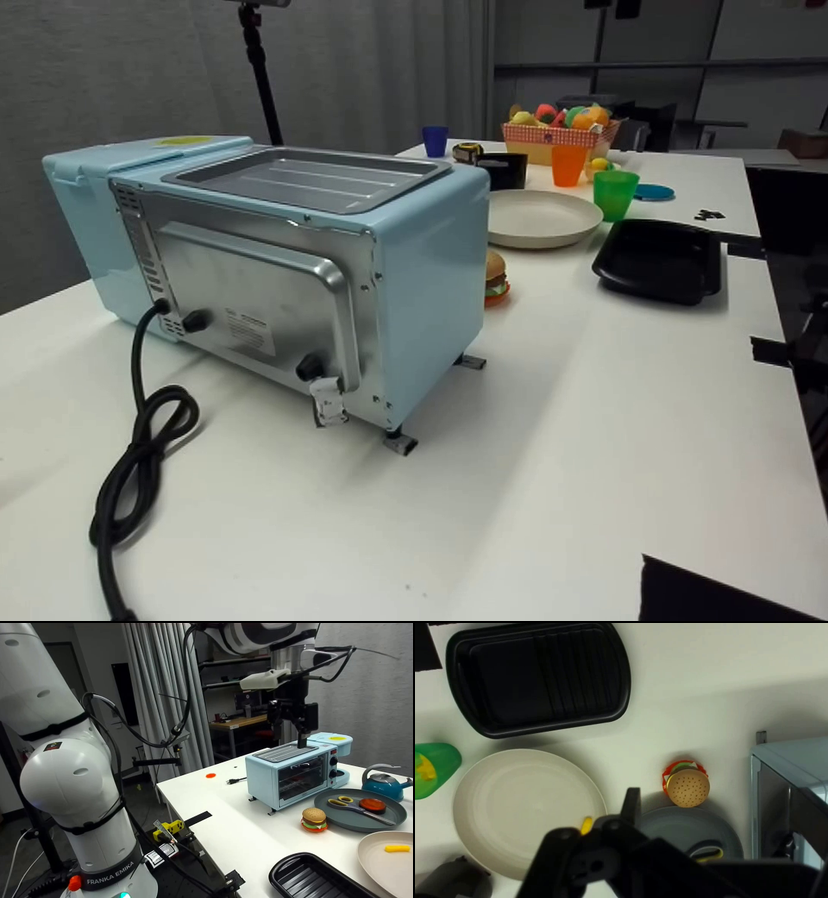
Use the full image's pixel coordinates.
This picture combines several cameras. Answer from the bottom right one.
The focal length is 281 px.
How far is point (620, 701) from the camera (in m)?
0.426
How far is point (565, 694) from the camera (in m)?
0.434
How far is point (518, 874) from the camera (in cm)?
50.7
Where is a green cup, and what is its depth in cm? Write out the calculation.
Position in the image: (449, 763)
Edge pixels: (438, 743), (438, 788)
Span in the image = 788 − 743 = 45 px
Real span ≈ 6.9 cm
Distance = focal length × real span ÷ span in the image = 281 × 6.9 ÷ 45 = 43.1 cm
